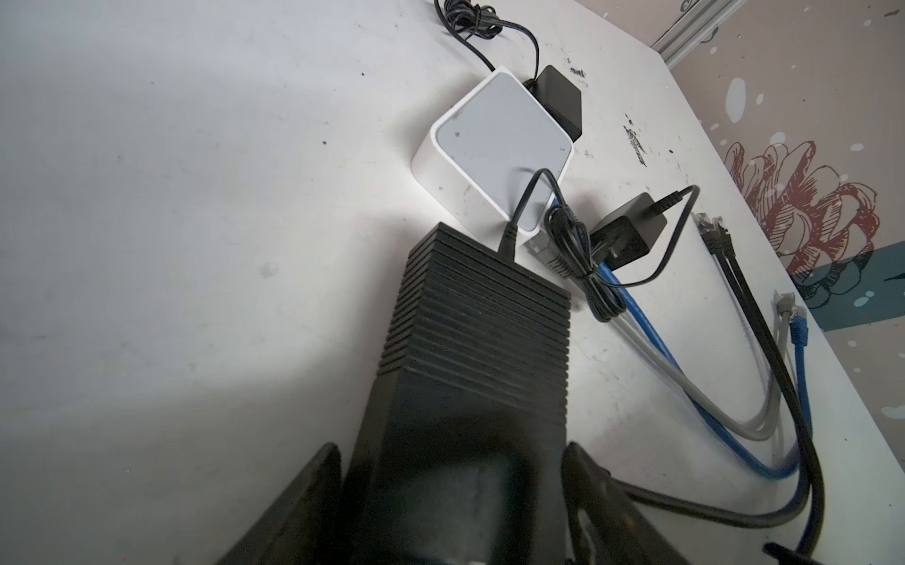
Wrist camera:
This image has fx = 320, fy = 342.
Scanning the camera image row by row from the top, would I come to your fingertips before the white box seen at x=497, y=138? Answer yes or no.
No.
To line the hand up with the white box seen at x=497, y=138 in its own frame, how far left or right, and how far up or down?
The in-plane displacement from the gripper axis to the white box seen at x=497, y=138 amounts to 1.0 in right and 2.9 in up.
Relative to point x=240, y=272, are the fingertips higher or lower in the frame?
The fingertips are lower in the frame.
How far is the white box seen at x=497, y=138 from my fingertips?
The straight-line distance between the gripper tips and the white box seen at x=497, y=138 is 5.4 in.
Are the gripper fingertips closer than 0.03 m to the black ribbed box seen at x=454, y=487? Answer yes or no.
yes
